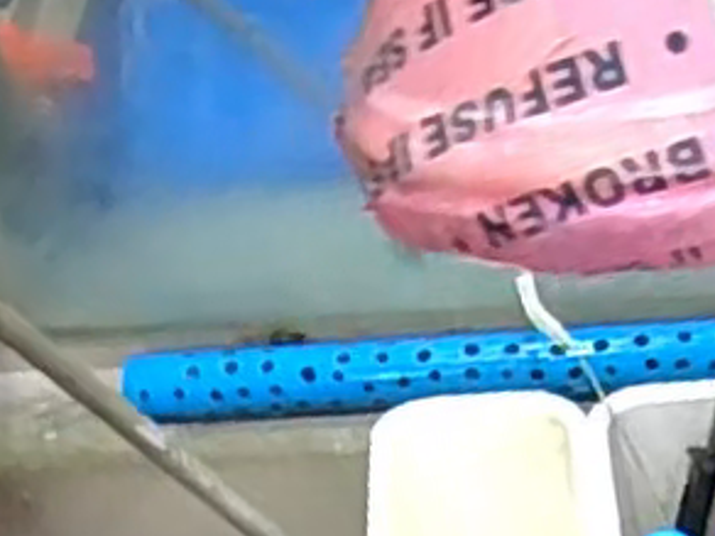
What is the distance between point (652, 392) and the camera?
51.3cm

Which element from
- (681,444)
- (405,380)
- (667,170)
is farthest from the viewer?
(405,380)

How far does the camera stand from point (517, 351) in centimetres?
56.1

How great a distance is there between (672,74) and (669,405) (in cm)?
40.0

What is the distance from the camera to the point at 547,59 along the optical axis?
0.412 feet

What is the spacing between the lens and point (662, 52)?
4.84 inches

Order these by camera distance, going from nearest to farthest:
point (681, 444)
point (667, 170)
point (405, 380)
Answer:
point (667, 170) → point (681, 444) → point (405, 380)

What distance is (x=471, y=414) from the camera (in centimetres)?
51.2

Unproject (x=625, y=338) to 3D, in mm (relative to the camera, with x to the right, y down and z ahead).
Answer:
(100, 26, 560)

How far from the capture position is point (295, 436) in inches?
22.67

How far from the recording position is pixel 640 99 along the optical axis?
0.123 m

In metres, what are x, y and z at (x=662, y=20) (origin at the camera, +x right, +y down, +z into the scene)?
(0.025, -0.020, 0.123)

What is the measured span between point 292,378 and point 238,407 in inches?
0.94

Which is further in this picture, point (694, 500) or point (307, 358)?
point (307, 358)

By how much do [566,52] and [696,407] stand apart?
0.399 metres

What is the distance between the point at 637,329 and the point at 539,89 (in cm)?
44.6

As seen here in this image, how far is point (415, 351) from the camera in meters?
0.567

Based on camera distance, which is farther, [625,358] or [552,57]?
[625,358]

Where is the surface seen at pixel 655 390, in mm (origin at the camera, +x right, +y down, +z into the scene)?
(102, 42, 514)

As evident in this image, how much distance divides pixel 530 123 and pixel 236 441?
1.519 feet

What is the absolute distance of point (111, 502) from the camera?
1.929ft

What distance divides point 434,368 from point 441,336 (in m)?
0.013
